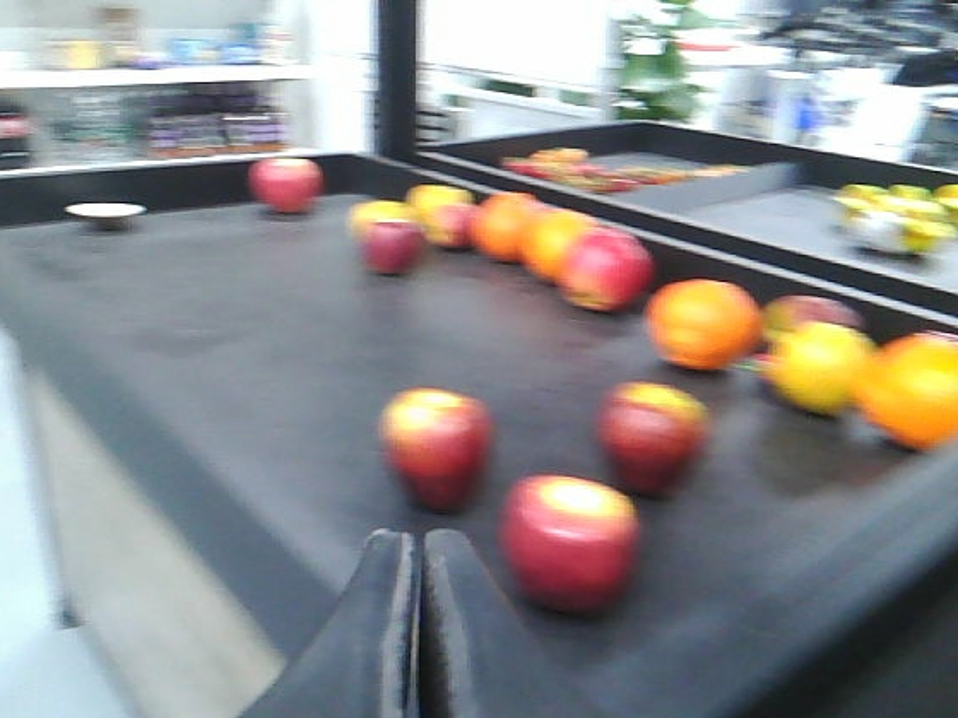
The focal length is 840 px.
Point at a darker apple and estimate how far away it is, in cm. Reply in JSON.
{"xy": [286, 183], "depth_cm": 135.3}
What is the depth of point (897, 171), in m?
1.583
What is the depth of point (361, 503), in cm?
61.6
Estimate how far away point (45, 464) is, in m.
1.266
